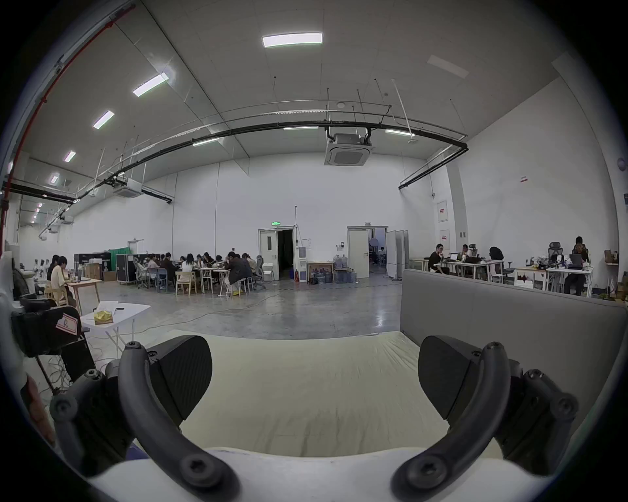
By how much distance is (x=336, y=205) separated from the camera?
24.348 ft

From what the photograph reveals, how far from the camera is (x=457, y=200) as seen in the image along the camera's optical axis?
20.138 ft

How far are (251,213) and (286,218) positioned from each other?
146.8cm

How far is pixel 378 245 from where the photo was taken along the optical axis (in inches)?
311.58

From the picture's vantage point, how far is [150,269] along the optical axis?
15.024 ft

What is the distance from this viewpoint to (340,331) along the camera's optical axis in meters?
2.569

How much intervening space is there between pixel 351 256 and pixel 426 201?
451.2 cm

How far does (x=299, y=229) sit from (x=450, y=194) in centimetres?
658.7

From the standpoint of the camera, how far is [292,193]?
735.1 centimetres

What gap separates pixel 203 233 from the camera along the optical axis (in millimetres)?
7127

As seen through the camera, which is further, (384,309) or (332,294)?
(332,294)

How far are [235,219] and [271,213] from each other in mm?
1565

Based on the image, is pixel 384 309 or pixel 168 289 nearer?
pixel 384 309

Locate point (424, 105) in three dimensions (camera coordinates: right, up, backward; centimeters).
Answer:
(328.8, 433.3, -373.1)

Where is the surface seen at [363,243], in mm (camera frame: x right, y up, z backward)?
(2051, 316, -7455)

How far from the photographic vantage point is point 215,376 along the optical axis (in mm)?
773

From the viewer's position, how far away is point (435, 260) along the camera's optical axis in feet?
14.313

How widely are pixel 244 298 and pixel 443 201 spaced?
8.530 metres

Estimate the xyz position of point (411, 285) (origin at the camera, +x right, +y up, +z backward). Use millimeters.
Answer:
(684, -242, -1179)

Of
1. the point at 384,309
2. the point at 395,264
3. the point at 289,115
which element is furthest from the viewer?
the point at 395,264

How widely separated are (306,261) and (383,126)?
532.6 centimetres

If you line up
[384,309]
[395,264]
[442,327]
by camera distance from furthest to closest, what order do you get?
[395,264] > [384,309] > [442,327]

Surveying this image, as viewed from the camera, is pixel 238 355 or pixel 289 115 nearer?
pixel 238 355
